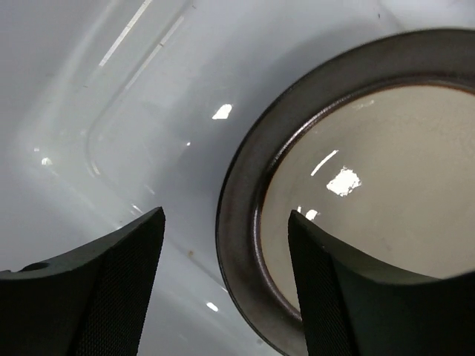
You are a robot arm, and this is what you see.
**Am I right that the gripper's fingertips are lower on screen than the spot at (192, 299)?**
No.

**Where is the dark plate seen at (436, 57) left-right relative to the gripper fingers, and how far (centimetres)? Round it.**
Right 10 centimetres.

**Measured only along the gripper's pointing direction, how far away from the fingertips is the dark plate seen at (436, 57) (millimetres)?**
About 58 millimetres.

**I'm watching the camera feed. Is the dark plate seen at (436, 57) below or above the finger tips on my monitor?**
Above.

